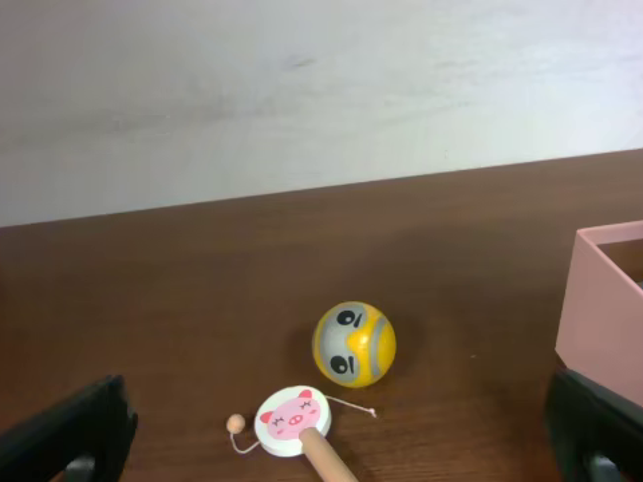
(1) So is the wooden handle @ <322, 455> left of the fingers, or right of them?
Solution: left
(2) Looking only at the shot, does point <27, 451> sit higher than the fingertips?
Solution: no
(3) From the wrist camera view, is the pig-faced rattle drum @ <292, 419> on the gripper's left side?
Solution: yes
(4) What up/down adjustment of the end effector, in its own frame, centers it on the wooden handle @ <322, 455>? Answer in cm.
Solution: 15.3 centimetres down
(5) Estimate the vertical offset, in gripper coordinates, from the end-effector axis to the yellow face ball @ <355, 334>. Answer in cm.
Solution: 10.5 centimetres down
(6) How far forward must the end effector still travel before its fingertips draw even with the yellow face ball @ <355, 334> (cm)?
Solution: 15.6 centimetres
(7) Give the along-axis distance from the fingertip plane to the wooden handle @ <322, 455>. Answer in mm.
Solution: 103 millimetres
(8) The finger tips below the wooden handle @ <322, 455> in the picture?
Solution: no
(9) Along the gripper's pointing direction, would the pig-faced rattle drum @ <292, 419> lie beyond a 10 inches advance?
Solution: no
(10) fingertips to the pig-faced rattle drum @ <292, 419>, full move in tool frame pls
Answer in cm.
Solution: 3.2 centimetres left, then 15.4 centimetres down, then 13.1 centimetres forward
